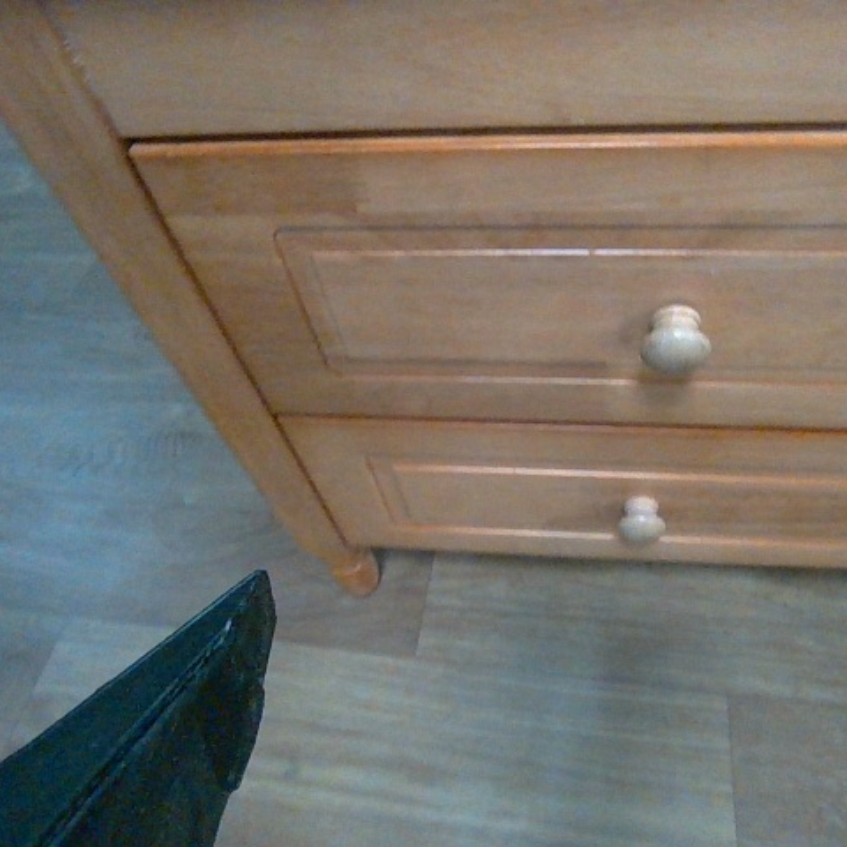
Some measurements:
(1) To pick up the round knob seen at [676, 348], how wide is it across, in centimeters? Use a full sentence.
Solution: To fit around the round knob seen at [676, 348], the fingers should spread 2.2 cm.
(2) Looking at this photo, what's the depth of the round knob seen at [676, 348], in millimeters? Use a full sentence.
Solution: The z-distance from the camera to the round knob seen at [676, 348] is 251 mm.
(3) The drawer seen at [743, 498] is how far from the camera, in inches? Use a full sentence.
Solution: The z-distance from the camera to the drawer seen at [743, 498] is 14.5 in.
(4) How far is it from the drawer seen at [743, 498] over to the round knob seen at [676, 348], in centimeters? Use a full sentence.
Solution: As the crow flies, the drawer seen at [743, 498] to the round knob seen at [676, 348] is 15.0 cm.
